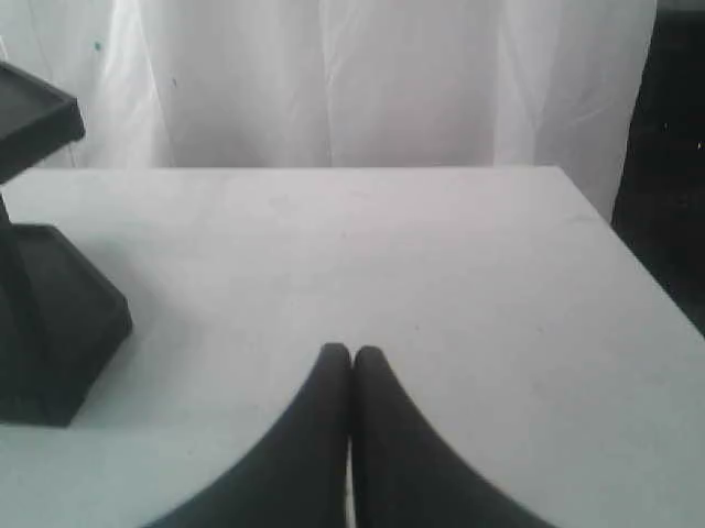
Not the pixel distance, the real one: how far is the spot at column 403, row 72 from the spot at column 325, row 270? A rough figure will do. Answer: around 0.32 m
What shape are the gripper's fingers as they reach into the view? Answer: Long and tapered, narrowing toward the tips.
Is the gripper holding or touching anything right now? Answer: No, the gripper doesn't appear to be holding anything.
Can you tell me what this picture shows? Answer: It shows two dark gripper fingers over a mostly bare white table, with a black angular object on the left and a pale, translucent sheet hanging behind.
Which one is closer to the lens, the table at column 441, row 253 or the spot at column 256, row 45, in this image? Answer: the table at column 441, row 253
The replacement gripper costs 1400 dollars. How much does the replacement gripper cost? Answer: The replacement gripper costs 1400 dollars.
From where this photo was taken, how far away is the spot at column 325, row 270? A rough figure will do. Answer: around 0.47 m
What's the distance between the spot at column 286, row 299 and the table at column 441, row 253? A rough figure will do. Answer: around 0.15 m
